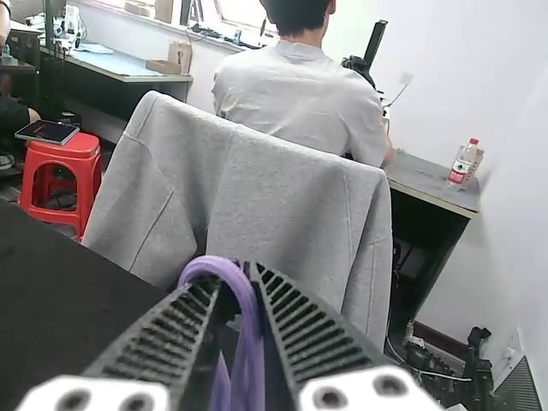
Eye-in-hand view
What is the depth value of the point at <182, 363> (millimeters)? About 87 millimeters.
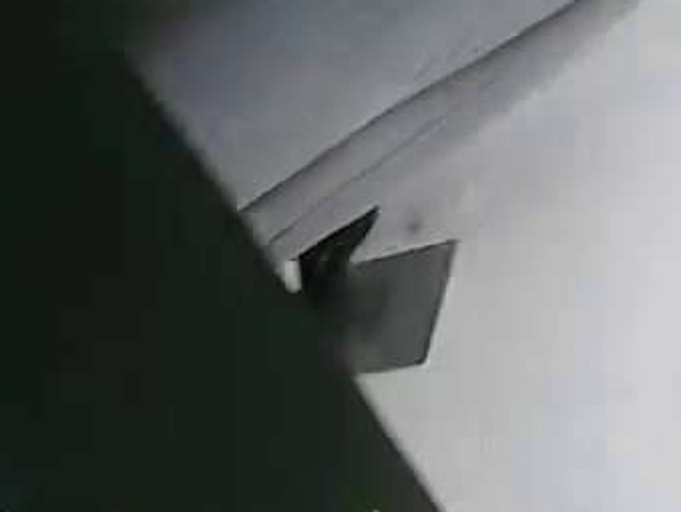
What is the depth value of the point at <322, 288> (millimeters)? About 1414 millimeters.
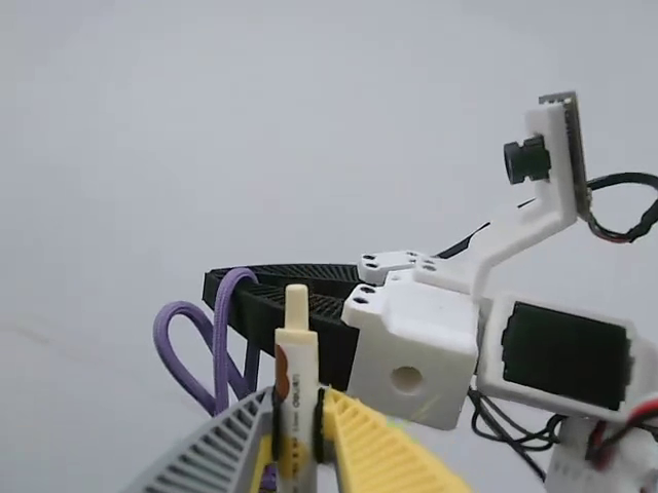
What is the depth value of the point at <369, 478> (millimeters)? About 84 millimeters.
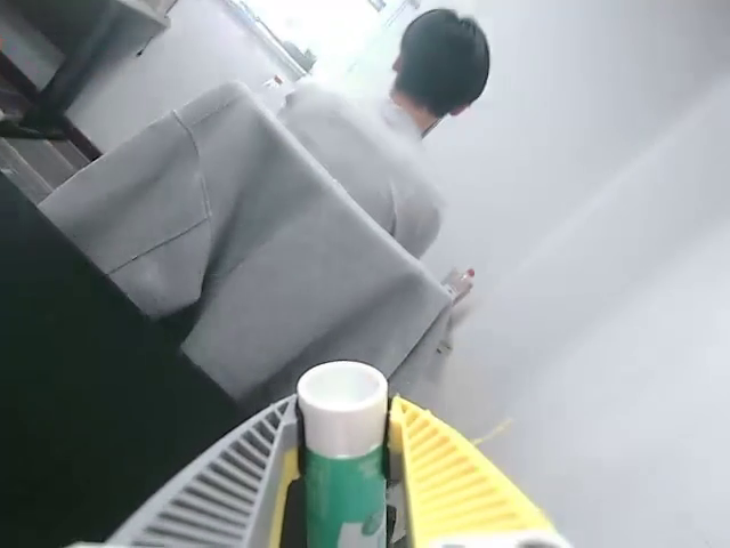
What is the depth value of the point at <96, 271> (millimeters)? About 571 millimeters.
